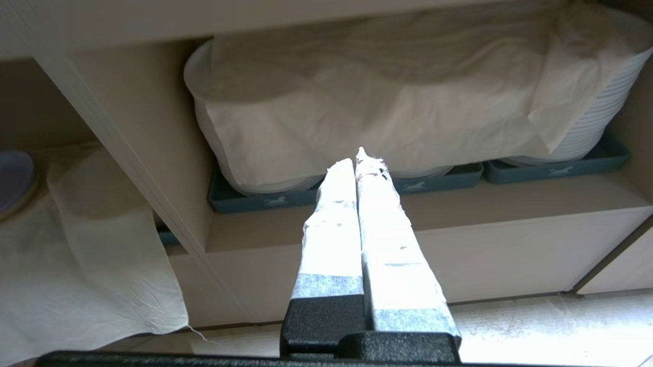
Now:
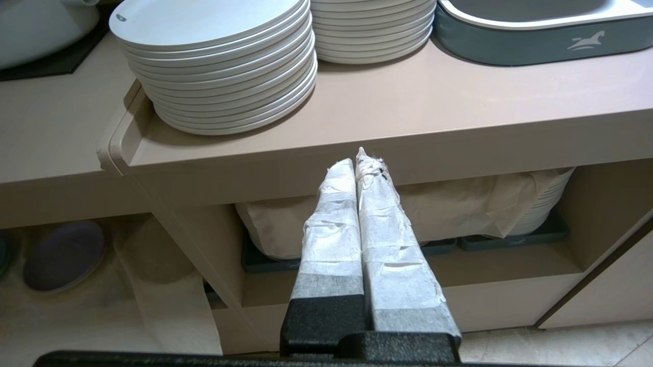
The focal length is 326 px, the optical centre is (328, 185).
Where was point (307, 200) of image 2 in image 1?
[288, 94]
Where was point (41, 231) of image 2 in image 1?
out of view
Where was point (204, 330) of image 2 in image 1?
[159, 280]
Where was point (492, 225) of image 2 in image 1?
[534, 137]
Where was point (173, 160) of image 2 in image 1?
out of view
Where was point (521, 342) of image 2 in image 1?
[554, 311]
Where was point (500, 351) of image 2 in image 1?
[529, 322]
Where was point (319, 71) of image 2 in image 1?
out of view
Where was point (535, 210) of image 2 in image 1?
[590, 121]
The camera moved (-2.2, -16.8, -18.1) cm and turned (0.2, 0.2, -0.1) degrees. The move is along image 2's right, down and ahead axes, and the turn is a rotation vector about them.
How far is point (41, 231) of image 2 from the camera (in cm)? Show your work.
In image 1: out of view, so can't triangulate
Depth ≈ 87.5 cm
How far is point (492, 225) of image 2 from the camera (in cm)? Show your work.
In image 1: (534, 137)
Lens distortion: small
Corrected for the turn = (534, 137) rotated by (-0.2, -0.2, 0.1) degrees = (532, 139)
Shift in y = 139 − 225 = -86 px
Pixels from centre = 139 − 185 = -46 px
Depth = (focal length × move down − pixels from centre × move ahead) ÷ shift = (326 × (-16.8) − (-46) × (-18.1)) ÷ (-86) = (-5476.8 − 832.6) ÷ (-86) = -6309.4 ÷ (-86) = 73.4 cm
